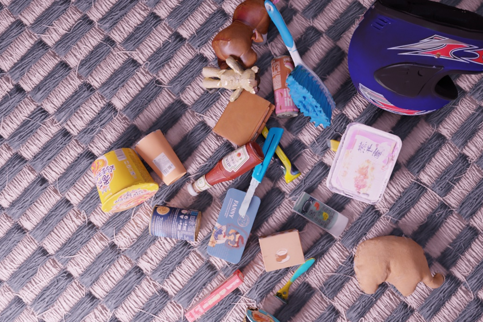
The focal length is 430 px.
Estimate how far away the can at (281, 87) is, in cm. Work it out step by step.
Opposite edges: (280, 55), (287, 117)
True span parallel to the image plane ≈ 15.5 cm
Span in pixels = √((287 - 280)² + (117 - 55)²) = 62 px
Distance = focal length × true span / span in pixels = 430 × 15.5 / 62 = 107.5 cm
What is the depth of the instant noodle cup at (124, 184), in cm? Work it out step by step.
Opposite edges: (102, 210), (157, 184)
True span parallel to the image plane ≈ 14.6 cm
Span in pixels = √((157 - 102)² + (210 - 184)²) = 61 px
Distance = focal length × true span / span in pixels = 430 × 14.6 / 61 = 102.9 cm
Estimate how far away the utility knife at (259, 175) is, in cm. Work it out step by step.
Opposite edges: (278, 127), (239, 214)
True span parallel to the image plane ≈ 22.7 cm
Span in pixels = √((278 - 239)² + (214 - 127)²) = 95 px
Distance = focal length × true span / span in pixels = 430 × 22.7 / 95 = 102.7 cm
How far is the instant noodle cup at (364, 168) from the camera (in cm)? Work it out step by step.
Opposite edges: (375, 128), (351, 198)
True span parallel to the image plane ≈ 17.8 cm
Span in pixels = √((375 - 351)² + (198 - 128)²) = 74 px
Distance = focal length × true span / span in pixels = 430 × 17.8 / 74 = 103.4 cm
